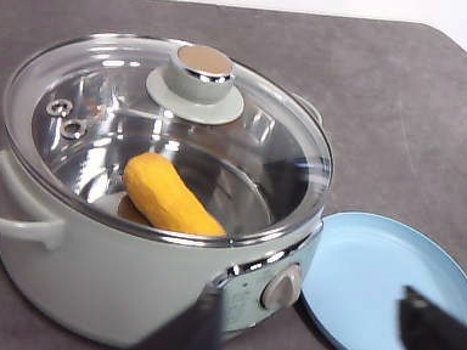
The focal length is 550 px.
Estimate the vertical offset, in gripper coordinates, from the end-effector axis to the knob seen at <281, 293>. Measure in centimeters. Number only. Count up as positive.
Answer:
-13.5
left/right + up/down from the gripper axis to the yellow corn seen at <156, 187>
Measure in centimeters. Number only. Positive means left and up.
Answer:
(12.0, -7.2)
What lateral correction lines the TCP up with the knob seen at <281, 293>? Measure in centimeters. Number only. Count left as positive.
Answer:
2.3
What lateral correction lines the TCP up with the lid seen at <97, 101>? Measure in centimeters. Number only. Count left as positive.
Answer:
17.3
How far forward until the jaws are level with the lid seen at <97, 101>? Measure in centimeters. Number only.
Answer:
33.0
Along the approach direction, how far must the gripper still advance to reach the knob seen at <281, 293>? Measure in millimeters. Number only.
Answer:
233
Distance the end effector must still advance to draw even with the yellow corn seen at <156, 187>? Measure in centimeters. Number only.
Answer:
28.4
